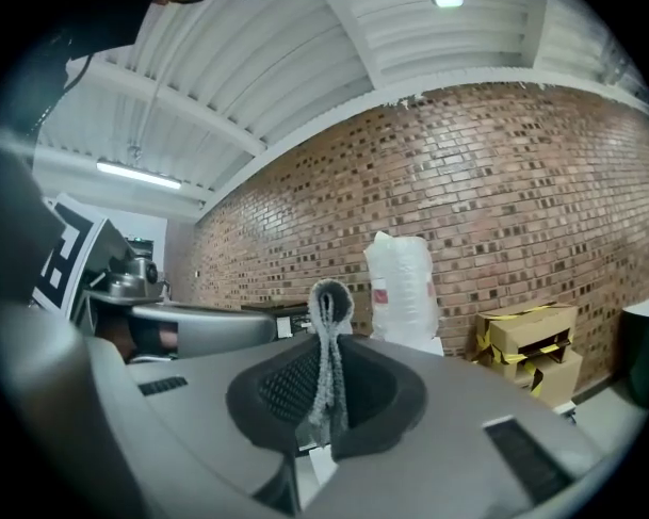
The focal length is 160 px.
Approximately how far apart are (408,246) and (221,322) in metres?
0.60

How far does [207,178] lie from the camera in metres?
2.16

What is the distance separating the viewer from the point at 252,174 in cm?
168.5

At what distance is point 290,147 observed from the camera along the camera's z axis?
1372 millimetres

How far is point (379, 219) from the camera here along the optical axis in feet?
3.01

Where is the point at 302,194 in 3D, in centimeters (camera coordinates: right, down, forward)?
(-18.5, -52.8, 124.5)

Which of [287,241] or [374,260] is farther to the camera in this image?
[287,241]

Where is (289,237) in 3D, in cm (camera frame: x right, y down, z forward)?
(-28.7, -18.2, 128.8)

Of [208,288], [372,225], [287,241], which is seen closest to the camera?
[372,225]

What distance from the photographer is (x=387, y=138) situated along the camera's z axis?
35.17 inches

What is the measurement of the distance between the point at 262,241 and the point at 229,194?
1.13 m

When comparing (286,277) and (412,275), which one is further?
(286,277)

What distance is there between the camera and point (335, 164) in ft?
3.61

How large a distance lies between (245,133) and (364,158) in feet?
4.79

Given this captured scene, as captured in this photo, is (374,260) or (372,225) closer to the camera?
(374,260)

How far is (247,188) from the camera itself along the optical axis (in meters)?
1.71

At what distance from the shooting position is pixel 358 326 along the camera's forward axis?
95.5 centimetres

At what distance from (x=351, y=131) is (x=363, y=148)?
0.759 ft

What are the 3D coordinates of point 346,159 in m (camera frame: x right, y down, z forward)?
(0.160, -0.733, 1.049)

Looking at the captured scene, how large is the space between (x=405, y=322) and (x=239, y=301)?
1688 millimetres

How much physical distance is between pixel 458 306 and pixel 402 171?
0.84m

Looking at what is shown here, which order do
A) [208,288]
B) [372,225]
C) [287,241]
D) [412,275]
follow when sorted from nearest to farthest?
1. [412,275]
2. [372,225]
3. [287,241]
4. [208,288]

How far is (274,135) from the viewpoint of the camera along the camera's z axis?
1595mm
